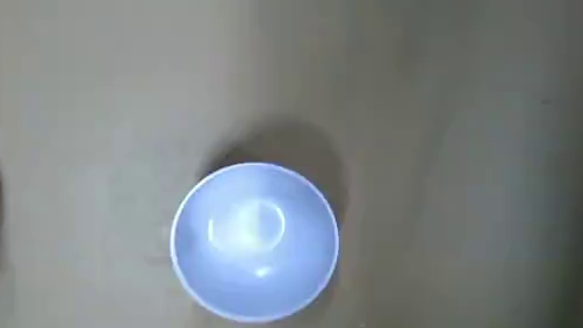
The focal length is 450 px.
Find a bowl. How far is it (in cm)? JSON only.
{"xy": [256, 233], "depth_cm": 40.6}
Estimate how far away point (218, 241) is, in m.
0.41
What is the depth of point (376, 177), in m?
0.39
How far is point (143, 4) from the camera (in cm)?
35.4
